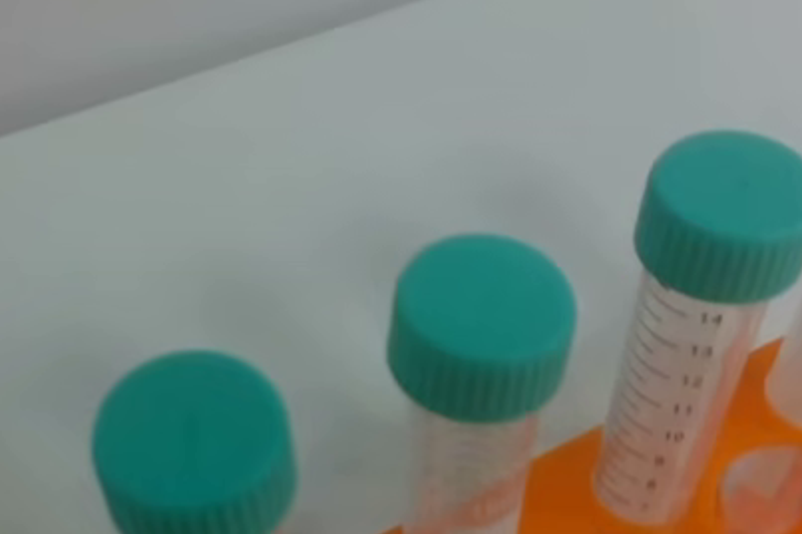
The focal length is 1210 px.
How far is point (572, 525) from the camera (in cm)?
18.2
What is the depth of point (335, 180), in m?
0.327
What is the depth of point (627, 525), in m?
0.182
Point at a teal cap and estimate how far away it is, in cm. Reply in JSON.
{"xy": [482, 309], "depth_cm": 13.2}
